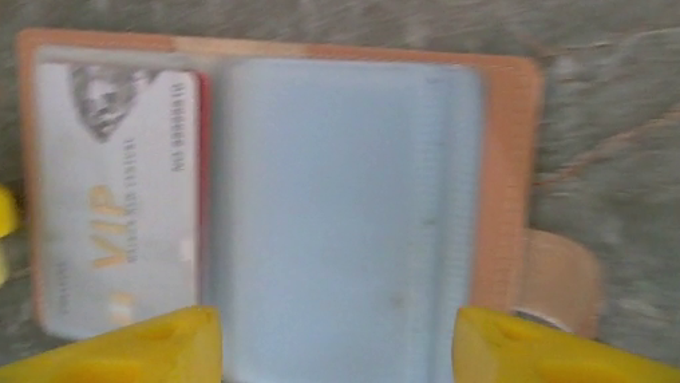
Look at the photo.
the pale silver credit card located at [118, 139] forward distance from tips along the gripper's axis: 6.9 cm
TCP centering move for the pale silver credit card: Left by 6.5 cm, up by 0.4 cm
